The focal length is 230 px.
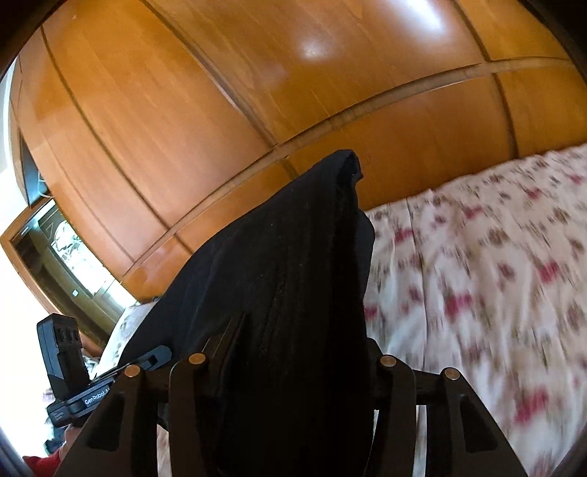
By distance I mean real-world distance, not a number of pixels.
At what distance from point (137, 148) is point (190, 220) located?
0.759ft

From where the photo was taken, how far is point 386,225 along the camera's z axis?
0.28 m

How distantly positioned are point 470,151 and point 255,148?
0.35 m

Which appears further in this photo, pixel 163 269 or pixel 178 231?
pixel 163 269

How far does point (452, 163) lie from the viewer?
26.3 centimetres

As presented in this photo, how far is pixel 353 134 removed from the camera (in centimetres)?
29.0

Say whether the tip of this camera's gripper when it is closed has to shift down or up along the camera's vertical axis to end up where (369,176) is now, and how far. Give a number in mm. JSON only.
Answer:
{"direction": "up", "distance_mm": 160}

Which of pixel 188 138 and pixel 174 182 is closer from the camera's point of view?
pixel 188 138

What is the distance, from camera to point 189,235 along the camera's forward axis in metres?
0.54

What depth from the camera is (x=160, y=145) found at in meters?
0.38

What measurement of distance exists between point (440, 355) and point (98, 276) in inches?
141.61

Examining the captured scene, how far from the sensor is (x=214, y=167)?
0.39 m

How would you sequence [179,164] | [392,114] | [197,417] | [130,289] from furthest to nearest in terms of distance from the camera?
[130,289]
[179,164]
[392,114]
[197,417]

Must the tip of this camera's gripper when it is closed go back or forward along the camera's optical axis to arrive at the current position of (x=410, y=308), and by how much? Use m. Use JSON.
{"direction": "forward", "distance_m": 0.046}

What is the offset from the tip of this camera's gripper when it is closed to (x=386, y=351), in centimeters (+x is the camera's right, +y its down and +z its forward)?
(7.7, 4.3, 3.2)

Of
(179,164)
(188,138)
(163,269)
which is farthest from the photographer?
(163,269)

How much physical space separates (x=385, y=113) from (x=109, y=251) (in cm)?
111.1

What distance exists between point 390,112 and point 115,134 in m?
0.60

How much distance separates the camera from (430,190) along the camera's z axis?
27.7cm

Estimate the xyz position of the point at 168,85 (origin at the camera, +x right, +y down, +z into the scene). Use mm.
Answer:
(-227, -311, 278)

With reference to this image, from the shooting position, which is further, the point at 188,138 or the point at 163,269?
the point at 163,269

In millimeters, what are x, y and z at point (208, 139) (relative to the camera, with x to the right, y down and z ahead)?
(-152, -210, 350)

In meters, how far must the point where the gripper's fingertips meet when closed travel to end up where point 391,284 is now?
0.13

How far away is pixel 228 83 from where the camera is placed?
271mm

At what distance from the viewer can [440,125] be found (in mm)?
233

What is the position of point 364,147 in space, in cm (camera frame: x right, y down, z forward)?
(11.0, -16.1, 29.7)

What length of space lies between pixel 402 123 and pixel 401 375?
0.32m
